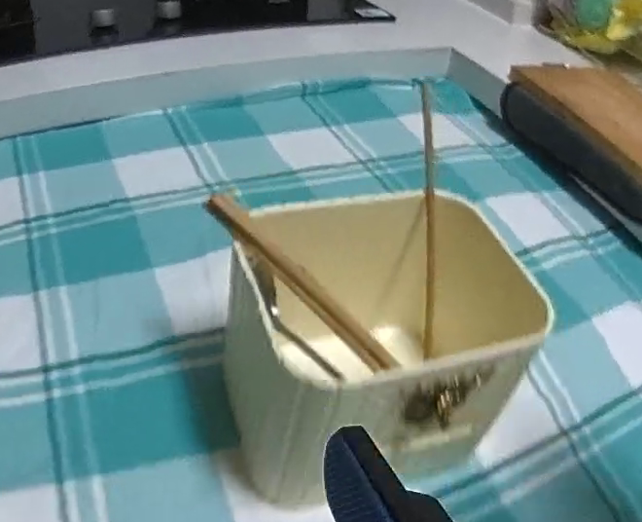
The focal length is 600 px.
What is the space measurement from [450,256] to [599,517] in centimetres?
20.9

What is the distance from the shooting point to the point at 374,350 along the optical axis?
0.336 metres

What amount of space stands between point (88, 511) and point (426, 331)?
0.839 feet

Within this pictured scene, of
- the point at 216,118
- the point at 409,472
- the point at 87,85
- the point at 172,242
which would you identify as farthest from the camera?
the point at 216,118

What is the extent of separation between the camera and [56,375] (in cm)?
37.0

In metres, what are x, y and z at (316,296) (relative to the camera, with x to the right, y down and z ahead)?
(-0.002, 0.019, 0.329)

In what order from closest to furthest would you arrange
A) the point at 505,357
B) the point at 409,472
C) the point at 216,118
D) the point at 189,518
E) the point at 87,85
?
the point at 505,357 → the point at 189,518 → the point at 409,472 → the point at 87,85 → the point at 216,118

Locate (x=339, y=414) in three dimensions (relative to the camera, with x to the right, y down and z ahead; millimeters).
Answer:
(11, 70, 273)

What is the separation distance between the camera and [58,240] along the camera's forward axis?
0.471 m

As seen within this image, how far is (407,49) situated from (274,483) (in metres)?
0.614

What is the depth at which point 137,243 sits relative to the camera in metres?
0.481

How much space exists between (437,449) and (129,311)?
241 mm

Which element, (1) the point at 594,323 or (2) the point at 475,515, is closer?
(2) the point at 475,515

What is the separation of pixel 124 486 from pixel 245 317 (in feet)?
0.417

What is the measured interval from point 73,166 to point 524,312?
440 mm

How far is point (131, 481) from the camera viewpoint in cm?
32.6

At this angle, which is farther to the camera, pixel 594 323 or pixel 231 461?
pixel 594 323

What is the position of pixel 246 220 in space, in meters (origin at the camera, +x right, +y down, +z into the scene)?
(-0.040, -0.022, 0.320)

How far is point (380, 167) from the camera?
62.8 cm

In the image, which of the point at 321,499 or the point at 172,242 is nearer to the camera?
the point at 321,499

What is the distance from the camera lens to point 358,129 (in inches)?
26.76

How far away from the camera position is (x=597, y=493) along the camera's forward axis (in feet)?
1.219

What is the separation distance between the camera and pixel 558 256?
557mm
